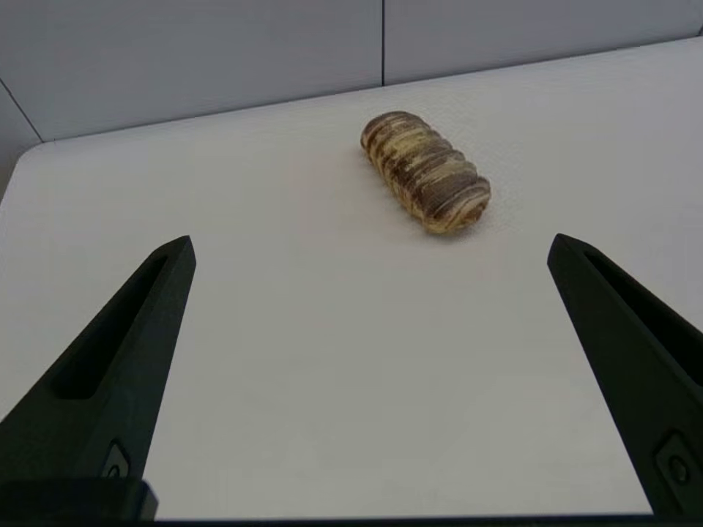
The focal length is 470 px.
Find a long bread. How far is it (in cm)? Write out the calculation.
Pixel: (425, 171)
Opposite edges: (396, 198), (450, 144)
Apparent span = √((450 - 396)² + (198 - 144)²) = 76 px
Physical span ≈ 6.7 cm
Depth = focal length × physical span / apparent span = 470 × 6.7 / 76 = 41.4 cm
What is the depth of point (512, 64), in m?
0.57
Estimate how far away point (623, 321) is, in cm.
9.3
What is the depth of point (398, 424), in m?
0.32
